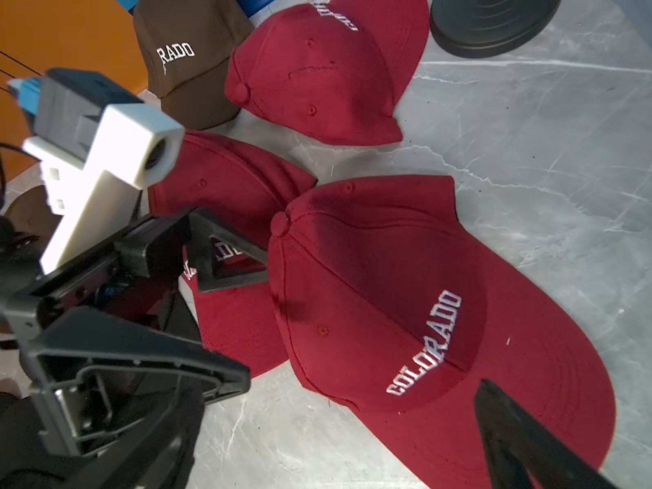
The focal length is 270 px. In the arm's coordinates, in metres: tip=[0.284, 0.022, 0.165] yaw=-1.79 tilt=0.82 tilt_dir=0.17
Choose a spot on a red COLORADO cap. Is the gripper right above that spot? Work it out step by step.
Red COLORADO cap: at (227, 177)
Spot straight below the gripper: (387, 365)
Gap right in the picture ≈ -0.141 m
Gap up in the picture ≈ 0.143 m
Picture right, in the arm's axes = (cos(yaw), sin(yaw)) = (cos(-1.79), sin(-1.79)) = (-0.217, -0.976)
Picture up, in the arm's axes = (-sin(yaw), cos(yaw)) = (0.976, -0.217)
Move = gap right × picture right + gap up × picture up = -0.141 × (-0.217, -0.976) + 0.143 × (0.976, -0.217) = (0.170, 0.107) m
Goal = tip + move = (0.284, 0.022) + (0.170, 0.107) = (0.454, 0.129) m
Distance to move = √(0.170² + 0.107²) = 0.201 m
Lined up (within 0.02 m)? 0.201 ≥ 0.02, so no
